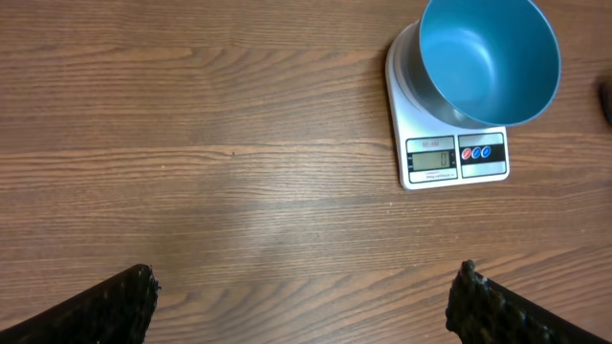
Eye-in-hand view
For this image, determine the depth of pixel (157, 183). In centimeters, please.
~34.5 cm.
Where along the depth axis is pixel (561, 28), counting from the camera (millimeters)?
~478 mm.
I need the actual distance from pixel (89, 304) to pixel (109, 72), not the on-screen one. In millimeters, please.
~366 mm.
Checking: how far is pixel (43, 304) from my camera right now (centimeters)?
~30.9 cm.
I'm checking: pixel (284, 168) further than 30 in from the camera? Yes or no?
No.
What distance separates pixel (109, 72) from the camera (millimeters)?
~354 mm.
